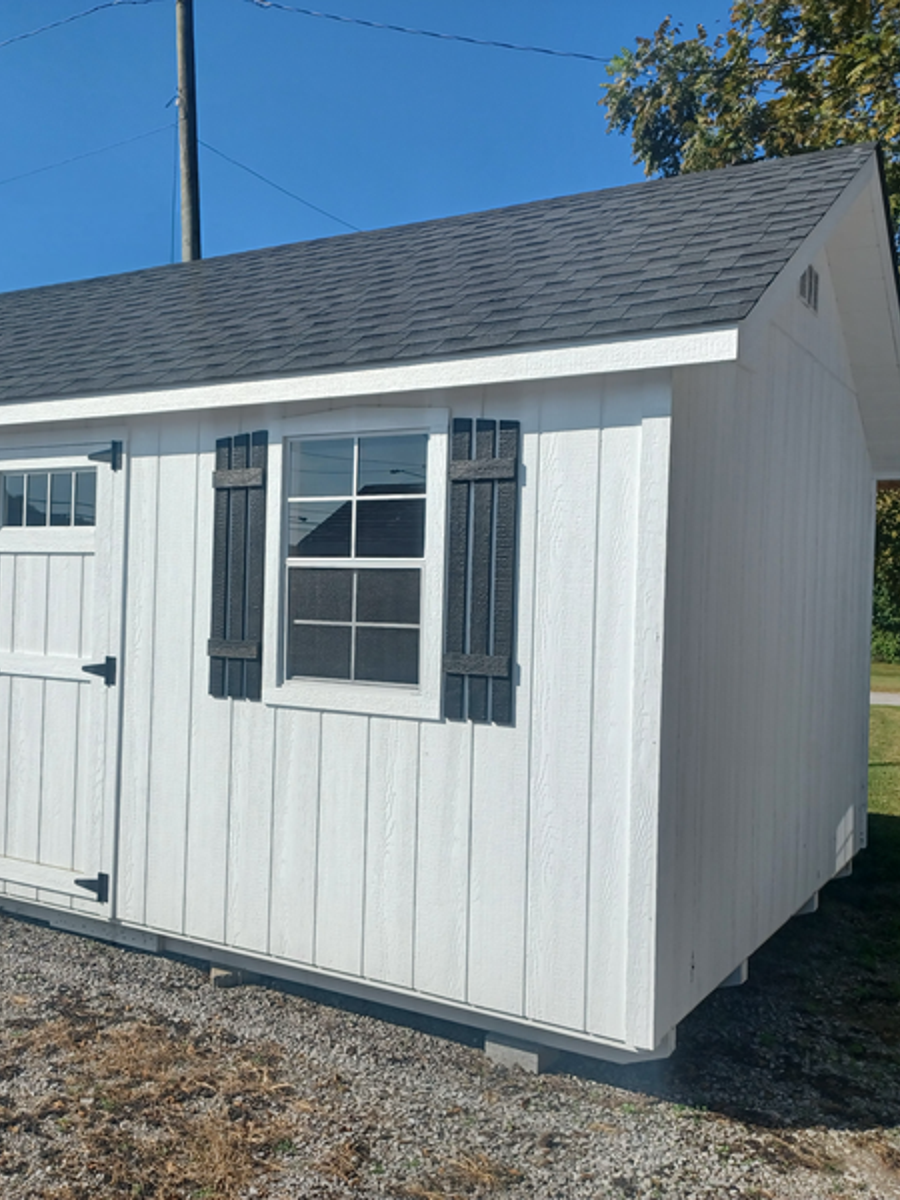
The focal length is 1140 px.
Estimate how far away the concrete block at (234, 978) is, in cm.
503.7
